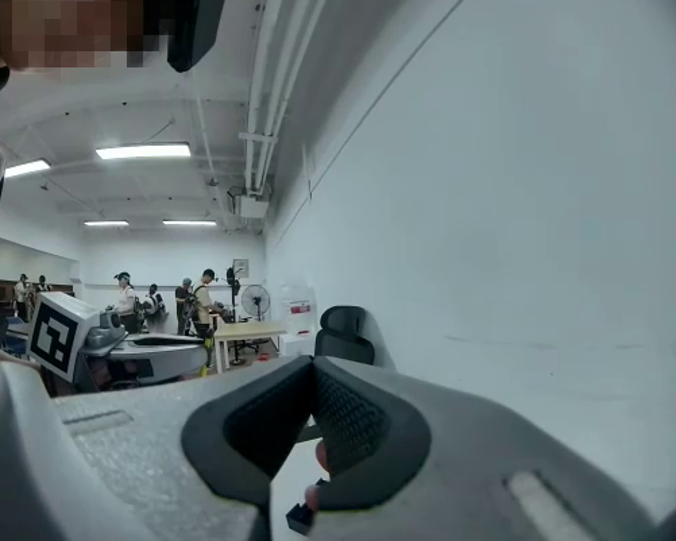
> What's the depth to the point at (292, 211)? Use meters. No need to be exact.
2.50 m
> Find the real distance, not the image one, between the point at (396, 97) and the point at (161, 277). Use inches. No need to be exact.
239 in
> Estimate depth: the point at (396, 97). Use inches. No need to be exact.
28 in
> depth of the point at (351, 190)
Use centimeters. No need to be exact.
115 cm
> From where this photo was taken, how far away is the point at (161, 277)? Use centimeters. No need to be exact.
420 cm
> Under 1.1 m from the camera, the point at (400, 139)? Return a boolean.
true
